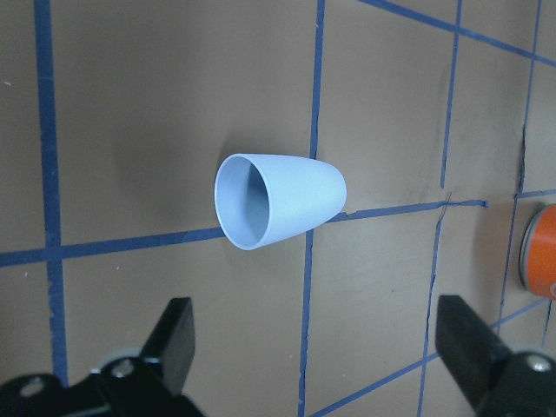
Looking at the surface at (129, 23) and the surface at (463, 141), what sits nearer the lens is the surface at (129, 23).
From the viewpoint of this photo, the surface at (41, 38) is 216 mm away.
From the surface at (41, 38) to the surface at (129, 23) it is 51 mm.
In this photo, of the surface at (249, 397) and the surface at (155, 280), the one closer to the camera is the surface at (155, 280).
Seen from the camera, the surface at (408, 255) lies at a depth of 475 mm.
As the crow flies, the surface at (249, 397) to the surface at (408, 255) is 245 mm.
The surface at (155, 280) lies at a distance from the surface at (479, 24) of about 505 mm.
